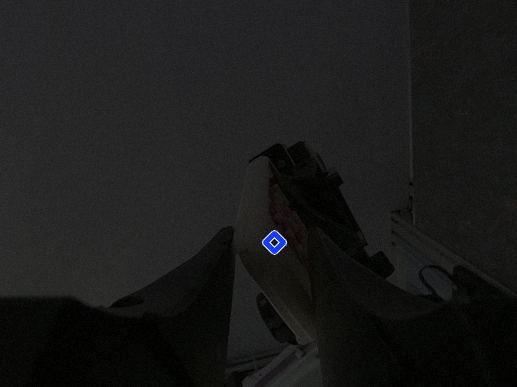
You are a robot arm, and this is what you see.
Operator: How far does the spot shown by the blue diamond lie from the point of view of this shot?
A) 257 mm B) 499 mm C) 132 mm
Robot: C
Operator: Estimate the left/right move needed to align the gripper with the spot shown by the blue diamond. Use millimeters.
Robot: right by 1 mm
